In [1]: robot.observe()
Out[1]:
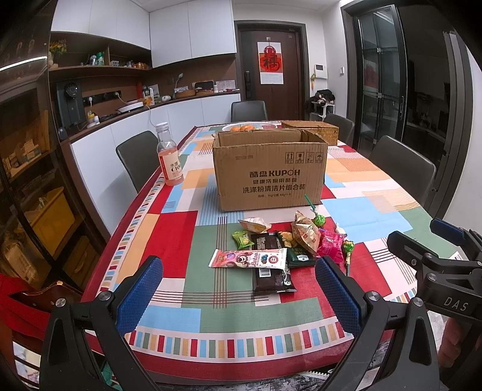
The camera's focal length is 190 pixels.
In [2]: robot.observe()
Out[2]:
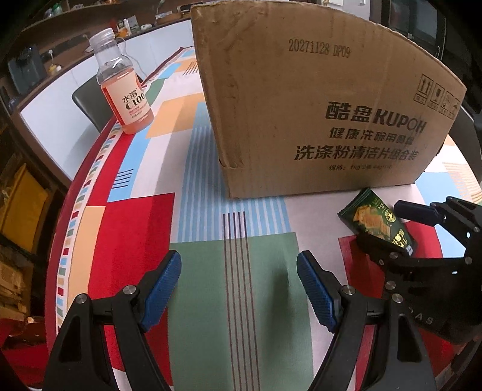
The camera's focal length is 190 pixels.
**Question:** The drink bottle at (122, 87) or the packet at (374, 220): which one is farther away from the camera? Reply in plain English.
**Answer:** My answer is the drink bottle.

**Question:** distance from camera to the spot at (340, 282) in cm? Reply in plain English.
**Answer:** The spot at (340, 282) sits about 12.3 centimetres away.

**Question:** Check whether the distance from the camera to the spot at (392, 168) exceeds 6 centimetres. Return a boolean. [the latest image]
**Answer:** True

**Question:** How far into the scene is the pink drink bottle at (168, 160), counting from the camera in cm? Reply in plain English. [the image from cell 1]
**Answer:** The pink drink bottle at (168, 160) sits about 50.6 centimetres away.

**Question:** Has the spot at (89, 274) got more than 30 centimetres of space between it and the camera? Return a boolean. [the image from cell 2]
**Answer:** False

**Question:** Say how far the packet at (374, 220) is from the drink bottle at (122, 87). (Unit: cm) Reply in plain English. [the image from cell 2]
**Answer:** Close to 35.5 centimetres.

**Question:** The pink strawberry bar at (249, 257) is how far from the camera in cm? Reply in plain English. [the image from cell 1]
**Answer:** Around 28.5 centimetres.

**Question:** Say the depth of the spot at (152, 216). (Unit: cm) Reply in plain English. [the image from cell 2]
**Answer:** 17.2 centimetres from the camera.

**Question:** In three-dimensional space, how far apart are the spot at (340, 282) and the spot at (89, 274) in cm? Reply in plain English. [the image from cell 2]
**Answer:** Approximately 24.2 centimetres.

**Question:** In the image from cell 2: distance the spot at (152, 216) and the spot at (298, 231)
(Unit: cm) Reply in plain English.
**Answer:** My estimate is 13.9 centimetres.

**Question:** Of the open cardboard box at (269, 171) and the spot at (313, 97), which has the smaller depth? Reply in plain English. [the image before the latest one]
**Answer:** It's the open cardboard box at (269, 171).

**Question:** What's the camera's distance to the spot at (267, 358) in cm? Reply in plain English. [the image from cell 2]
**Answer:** 10.0 centimetres, roughly.

